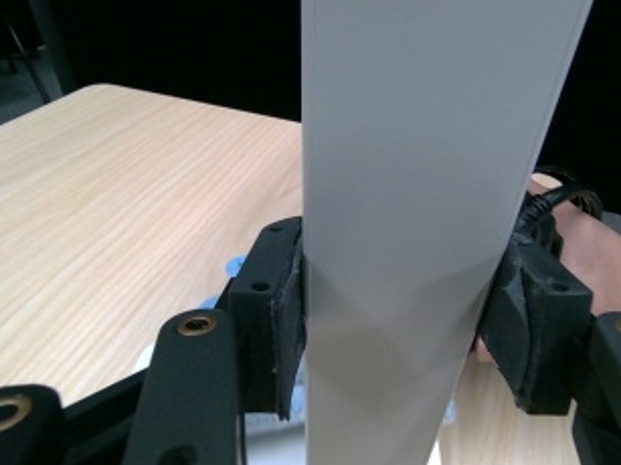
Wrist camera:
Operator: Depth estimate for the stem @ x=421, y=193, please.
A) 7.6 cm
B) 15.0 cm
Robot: A
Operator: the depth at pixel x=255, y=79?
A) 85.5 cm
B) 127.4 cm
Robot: B
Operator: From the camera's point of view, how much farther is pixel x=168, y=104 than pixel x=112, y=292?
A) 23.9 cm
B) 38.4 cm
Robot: A
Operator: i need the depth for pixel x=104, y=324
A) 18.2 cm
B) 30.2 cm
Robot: B
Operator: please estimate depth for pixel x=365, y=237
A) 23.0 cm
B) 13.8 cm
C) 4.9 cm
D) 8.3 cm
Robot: D
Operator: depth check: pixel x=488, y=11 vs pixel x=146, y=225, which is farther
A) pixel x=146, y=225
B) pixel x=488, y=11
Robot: A
